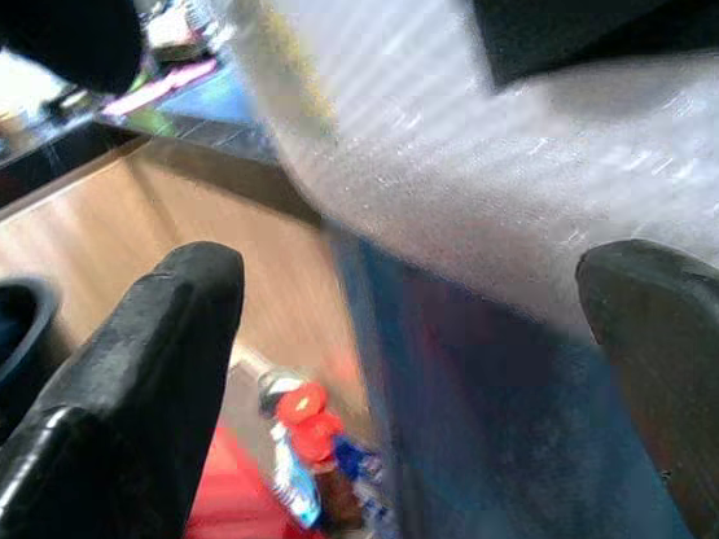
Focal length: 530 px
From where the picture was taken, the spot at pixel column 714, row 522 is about 6.8 centimetres away.
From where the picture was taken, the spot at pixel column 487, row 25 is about 12.4 centimetres away.
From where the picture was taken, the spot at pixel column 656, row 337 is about 8.0 centimetres away.
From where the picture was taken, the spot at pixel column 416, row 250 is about 23.3 centimetres away.
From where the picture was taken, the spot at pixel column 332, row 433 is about 83.3 centimetres away.
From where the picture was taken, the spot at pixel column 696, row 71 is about 10.7 centimetres away.
